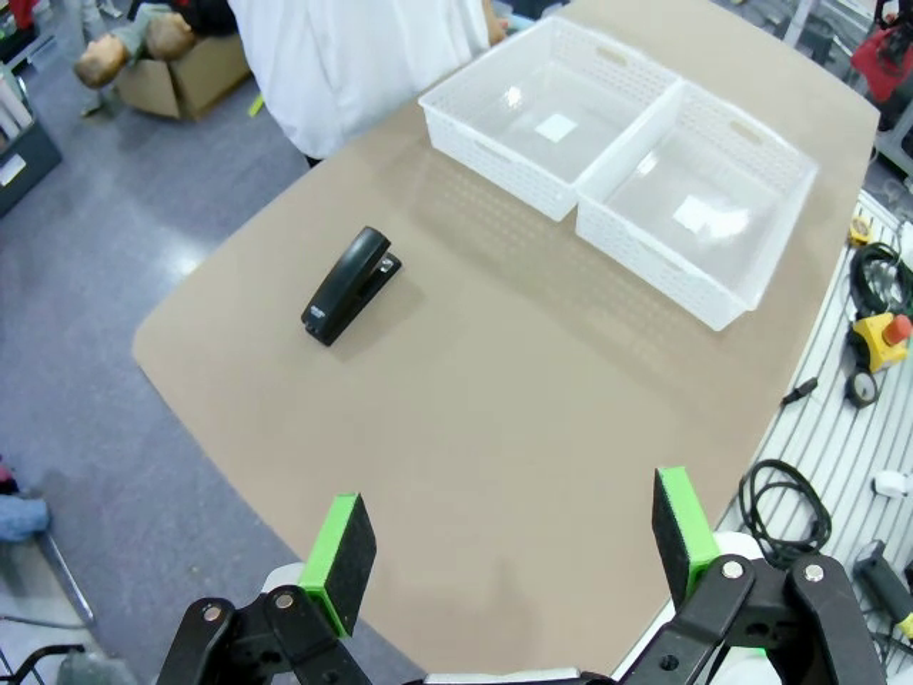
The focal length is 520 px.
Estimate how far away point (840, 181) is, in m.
0.62
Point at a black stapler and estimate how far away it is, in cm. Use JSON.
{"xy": [365, 264], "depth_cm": 48.5}
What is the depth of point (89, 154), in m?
1.96
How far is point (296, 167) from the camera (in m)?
1.82
